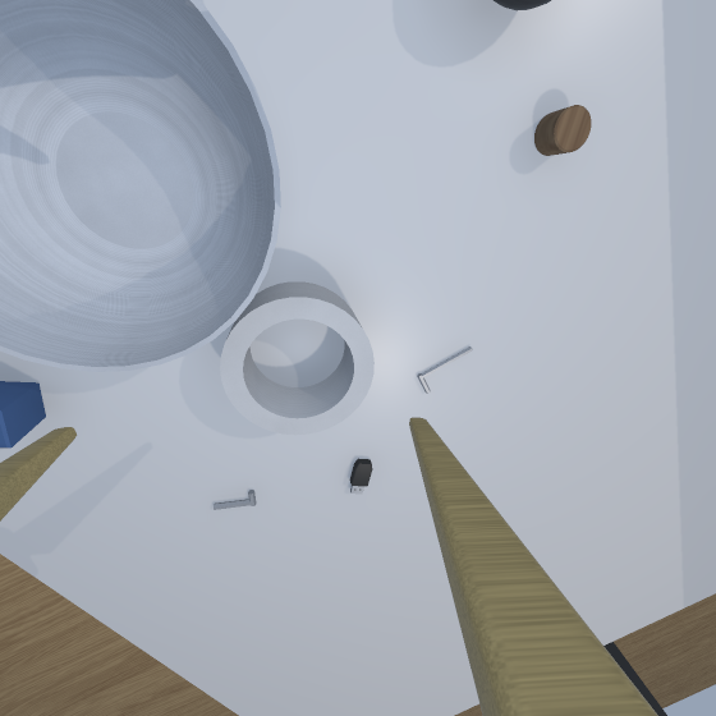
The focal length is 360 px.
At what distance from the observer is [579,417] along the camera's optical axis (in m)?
0.379

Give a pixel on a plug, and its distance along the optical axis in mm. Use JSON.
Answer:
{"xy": [361, 474], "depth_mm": 346}

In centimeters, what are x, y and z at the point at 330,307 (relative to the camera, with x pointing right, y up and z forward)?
(-1.8, 3.3, 23.5)

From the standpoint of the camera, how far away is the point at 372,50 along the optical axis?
22.4 centimetres

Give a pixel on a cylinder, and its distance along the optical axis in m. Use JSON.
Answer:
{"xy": [563, 131], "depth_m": 0.240}

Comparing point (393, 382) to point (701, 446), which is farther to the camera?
point (701, 446)

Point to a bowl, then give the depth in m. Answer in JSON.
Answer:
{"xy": [127, 182], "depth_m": 0.226}

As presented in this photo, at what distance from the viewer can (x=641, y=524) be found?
475 millimetres

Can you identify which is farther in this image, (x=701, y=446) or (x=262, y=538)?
(x=701, y=446)

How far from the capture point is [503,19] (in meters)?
0.229

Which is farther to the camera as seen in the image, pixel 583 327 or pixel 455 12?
pixel 583 327

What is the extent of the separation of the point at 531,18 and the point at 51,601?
2.021 m

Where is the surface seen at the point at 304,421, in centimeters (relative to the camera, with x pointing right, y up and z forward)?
(-3.9, -4.7, 26.6)

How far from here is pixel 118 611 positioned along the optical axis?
375 millimetres

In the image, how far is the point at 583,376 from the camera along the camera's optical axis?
0.358 m

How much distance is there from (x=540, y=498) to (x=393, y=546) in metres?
0.180

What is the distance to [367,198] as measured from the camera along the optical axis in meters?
0.258

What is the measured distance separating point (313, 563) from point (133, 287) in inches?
13.01

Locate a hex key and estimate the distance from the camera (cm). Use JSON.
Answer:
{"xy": [440, 366], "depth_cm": 31.9}

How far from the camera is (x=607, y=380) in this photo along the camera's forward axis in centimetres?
36.5

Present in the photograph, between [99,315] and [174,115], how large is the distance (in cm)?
12.9
